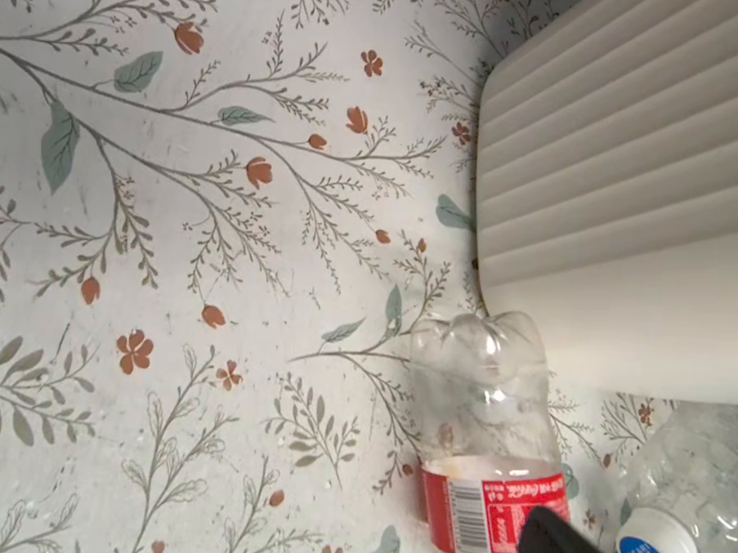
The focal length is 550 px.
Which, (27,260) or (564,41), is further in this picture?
(564,41)

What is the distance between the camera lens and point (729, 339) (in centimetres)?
26.1

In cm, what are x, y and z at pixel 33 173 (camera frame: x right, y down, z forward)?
(-14.3, -4.1, 20.7)

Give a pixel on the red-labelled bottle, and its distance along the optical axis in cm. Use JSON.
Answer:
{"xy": [492, 502], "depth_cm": 26.2}

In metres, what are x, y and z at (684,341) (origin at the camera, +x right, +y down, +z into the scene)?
(0.128, 0.024, 0.274)

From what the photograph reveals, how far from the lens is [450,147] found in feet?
1.18

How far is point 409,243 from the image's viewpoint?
1.075 feet

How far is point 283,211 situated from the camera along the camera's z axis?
0.28 meters

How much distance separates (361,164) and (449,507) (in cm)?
16.6

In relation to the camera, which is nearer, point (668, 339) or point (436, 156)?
point (668, 339)

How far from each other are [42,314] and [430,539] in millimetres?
216

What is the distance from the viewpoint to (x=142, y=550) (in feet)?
0.71

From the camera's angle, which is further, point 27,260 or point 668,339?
point 668,339

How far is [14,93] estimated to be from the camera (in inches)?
8.12

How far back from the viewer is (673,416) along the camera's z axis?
431 millimetres

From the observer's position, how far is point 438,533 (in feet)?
0.90

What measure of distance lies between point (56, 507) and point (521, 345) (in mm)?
209

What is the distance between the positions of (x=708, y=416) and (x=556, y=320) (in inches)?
6.51
